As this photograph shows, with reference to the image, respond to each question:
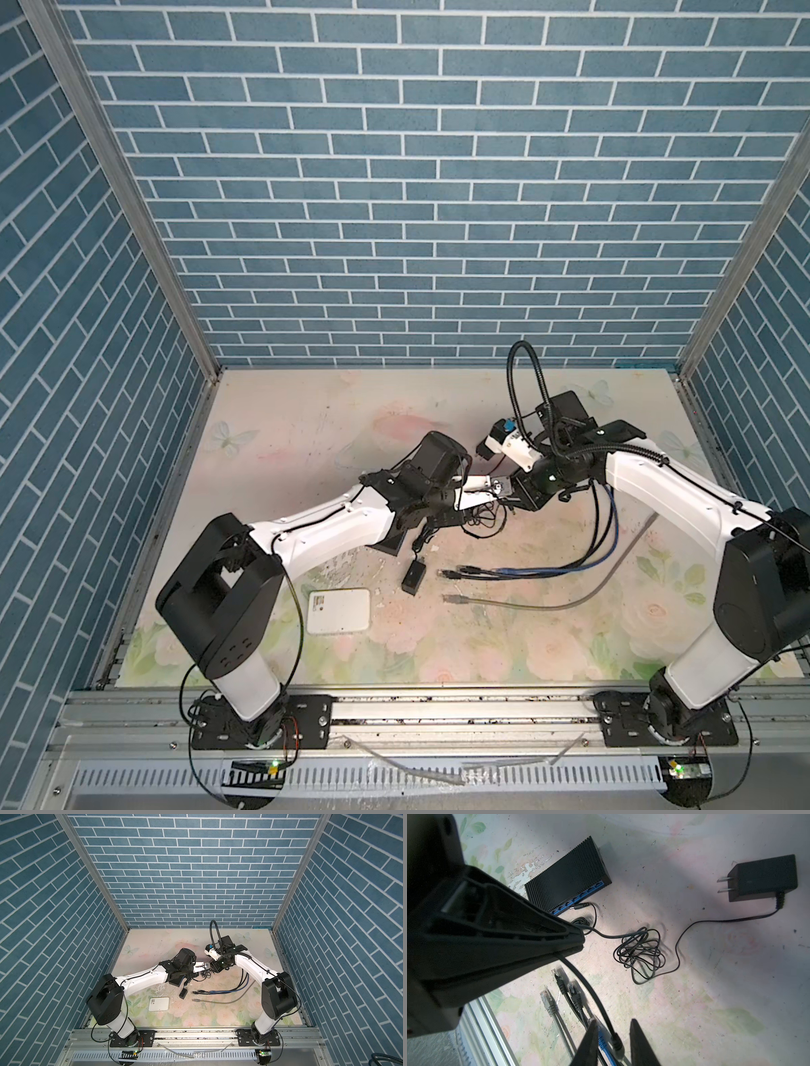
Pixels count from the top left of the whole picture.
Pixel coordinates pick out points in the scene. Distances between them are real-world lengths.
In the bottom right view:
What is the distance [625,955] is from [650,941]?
0.04 meters

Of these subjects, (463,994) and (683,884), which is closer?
(463,994)

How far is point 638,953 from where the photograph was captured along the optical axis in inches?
8.31

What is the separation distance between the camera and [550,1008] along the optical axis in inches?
9.49

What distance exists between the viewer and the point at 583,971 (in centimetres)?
23.7

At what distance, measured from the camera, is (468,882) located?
77 mm

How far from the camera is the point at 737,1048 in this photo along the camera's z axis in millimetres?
171

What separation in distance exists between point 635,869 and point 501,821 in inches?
13.30

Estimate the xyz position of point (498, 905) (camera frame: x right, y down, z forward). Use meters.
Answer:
(-0.076, -0.025, 0.094)

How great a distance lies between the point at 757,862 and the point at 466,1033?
578 mm

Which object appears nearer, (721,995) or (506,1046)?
(721,995)

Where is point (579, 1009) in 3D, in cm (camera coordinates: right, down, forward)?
(-5.0, 9.3, 22.1)

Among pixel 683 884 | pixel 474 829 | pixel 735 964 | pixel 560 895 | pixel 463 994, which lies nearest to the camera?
pixel 463 994

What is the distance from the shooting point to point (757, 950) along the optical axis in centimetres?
17.0

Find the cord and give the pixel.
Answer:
(614, 936)

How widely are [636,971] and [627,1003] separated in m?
0.05

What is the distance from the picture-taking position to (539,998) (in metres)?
0.26

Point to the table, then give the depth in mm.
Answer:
(712,999), 181 mm

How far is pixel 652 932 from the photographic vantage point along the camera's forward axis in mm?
207
